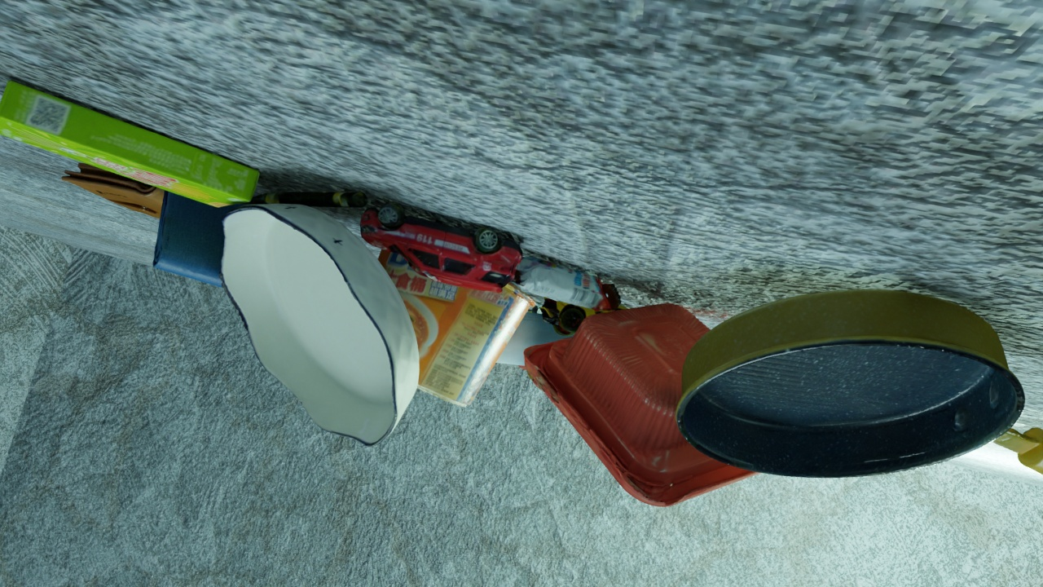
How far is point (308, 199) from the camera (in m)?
0.569
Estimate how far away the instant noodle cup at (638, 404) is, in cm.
60.9
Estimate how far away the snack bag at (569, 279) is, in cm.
60.2
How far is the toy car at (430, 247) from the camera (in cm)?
54.7
